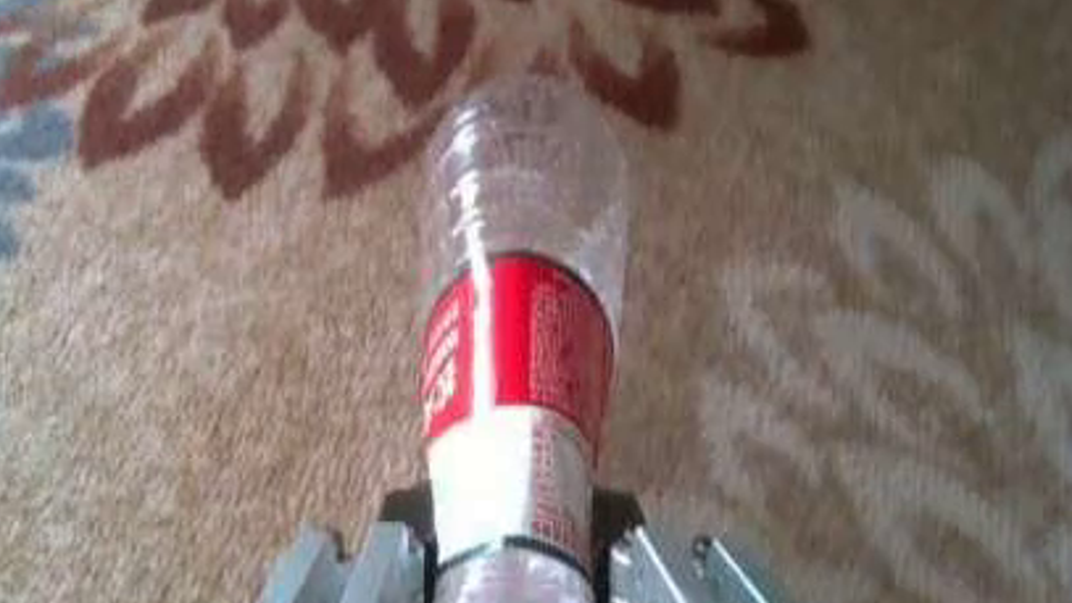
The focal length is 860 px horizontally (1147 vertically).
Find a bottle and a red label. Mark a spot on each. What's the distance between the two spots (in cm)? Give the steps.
Bottle: pixel (525, 201), depth ≈ 21.2 cm
Red label: pixel (514, 333), depth ≈ 18.8 cm
Difference in the image plane ≈ 2.3 cm
Depth difference = 21.2 − 18.8 = 2.4 cm
Distance = √(difference in the image plane² + depth difference²) = √(2.3² + 2.4²) = 3.3 cm
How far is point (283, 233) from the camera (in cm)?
33.1
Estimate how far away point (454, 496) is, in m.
0.173
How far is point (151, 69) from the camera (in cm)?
39.0
